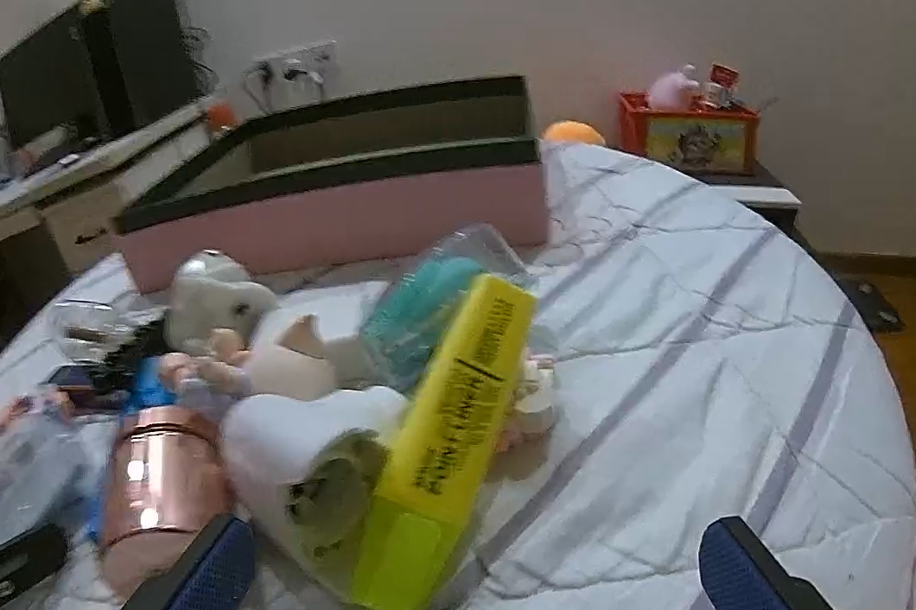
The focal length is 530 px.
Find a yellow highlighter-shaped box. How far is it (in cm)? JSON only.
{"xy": [442, 450], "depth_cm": 14.1}
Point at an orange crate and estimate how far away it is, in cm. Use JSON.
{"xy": [697, 138], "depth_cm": 107.7}
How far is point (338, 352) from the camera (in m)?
0.20
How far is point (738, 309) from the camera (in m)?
0.21
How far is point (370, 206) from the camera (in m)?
0.27
